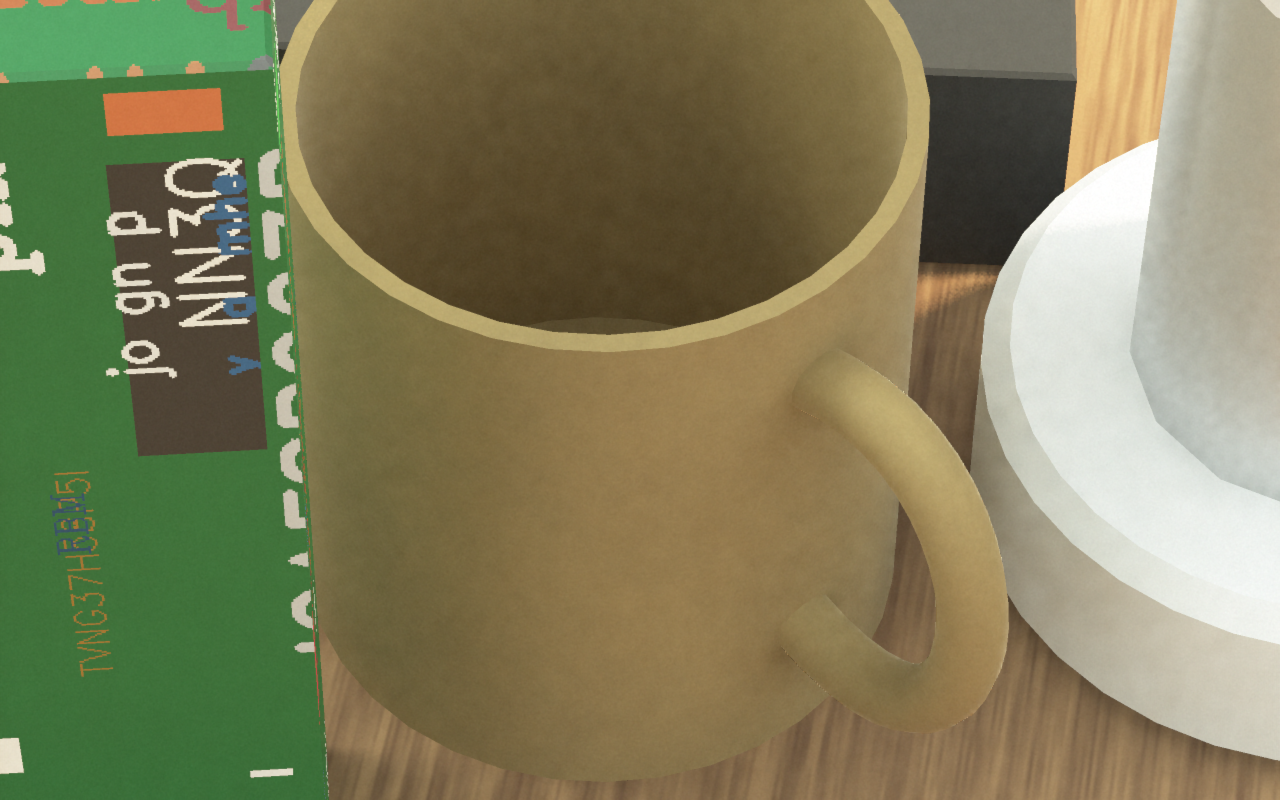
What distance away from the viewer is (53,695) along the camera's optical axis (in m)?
0.62

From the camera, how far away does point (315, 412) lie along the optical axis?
66.8cm

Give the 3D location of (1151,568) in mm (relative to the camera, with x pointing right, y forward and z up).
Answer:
(73, 677, -24)

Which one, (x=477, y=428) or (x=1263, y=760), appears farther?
(x=1263, y=760)

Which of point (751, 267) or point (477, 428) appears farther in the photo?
point (751, 267)

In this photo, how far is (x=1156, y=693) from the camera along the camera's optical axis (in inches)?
27.23

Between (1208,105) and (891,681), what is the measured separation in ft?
0.31

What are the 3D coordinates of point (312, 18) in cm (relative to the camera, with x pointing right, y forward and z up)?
(-4.6, 65.9, 5.3)

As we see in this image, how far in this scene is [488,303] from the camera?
73.8 centimetres

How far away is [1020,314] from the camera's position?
27.82 inches

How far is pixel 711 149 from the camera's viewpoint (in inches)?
28.03

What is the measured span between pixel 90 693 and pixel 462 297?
0.13 metres

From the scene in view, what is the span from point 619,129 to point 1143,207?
0.08 metres

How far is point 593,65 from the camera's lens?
0.70 meters

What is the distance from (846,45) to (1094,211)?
2.56 inches

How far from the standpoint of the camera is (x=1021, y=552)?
0.70 metres

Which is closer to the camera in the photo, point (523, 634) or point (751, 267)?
point (523, 634)

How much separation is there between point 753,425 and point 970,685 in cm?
4.7

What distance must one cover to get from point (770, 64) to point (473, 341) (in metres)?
0.09

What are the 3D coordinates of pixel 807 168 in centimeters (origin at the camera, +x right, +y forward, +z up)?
(2.5, 70.1, 3.4)

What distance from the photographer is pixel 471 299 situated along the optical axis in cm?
73.5
